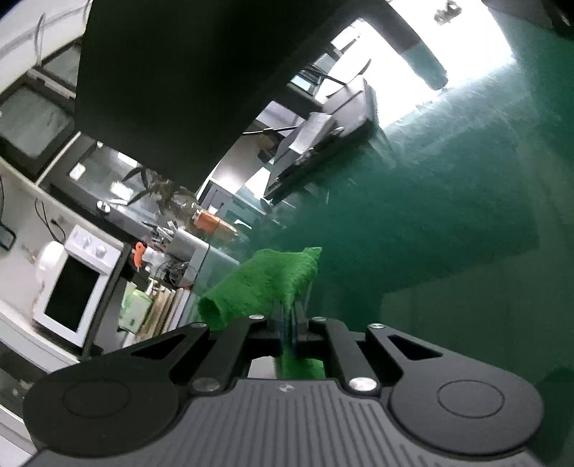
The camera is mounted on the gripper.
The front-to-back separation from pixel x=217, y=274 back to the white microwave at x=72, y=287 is 284 mm.
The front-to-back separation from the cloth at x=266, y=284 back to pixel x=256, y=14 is 59 mm.
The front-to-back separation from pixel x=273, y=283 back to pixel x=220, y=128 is 222 mm.
